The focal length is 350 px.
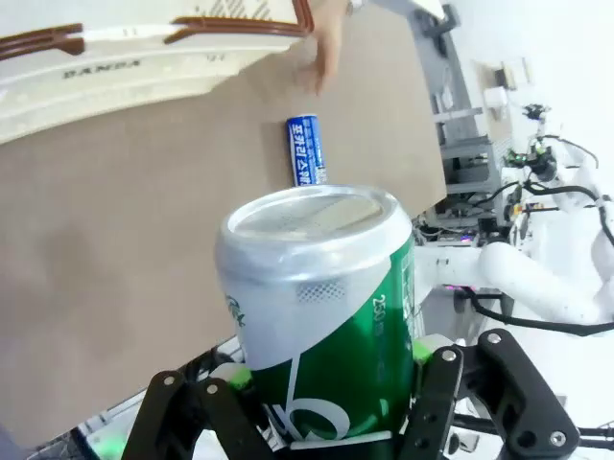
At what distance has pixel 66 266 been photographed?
31.8 cm

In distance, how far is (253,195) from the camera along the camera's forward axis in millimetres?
512

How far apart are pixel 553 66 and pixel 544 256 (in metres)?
2.445

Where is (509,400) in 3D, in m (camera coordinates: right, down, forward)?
(0.061, 0.049, 0.084)

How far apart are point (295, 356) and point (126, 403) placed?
53.0 centimetres

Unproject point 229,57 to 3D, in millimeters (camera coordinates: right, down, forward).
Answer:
(-78, -180, 312)

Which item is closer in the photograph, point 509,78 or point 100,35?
point 100,35

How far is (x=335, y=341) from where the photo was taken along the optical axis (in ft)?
0.279

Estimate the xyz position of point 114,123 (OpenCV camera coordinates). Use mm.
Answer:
(-231, -134, 357)

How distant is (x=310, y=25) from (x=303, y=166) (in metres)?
0.259

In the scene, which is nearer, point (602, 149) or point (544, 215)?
point (544, 215)

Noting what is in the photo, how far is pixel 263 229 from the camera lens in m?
0.095

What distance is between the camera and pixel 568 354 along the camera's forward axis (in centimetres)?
286.1

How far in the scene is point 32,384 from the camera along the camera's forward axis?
0.897 ft

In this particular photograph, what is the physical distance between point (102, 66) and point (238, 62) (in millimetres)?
161

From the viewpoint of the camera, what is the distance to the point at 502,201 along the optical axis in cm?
225.8

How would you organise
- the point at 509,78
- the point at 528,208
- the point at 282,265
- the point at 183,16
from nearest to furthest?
the point at 282,265
the point at 183,16
the point at 509,78
the point at 528,208

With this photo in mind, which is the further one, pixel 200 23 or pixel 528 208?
pixel 528 208

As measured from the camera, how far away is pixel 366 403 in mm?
92

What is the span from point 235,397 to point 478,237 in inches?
117.14

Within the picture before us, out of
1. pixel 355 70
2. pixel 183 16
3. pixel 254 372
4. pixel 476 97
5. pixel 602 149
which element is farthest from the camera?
pixel 476 97

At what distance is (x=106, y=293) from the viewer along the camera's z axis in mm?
353

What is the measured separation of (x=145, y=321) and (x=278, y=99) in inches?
15.74
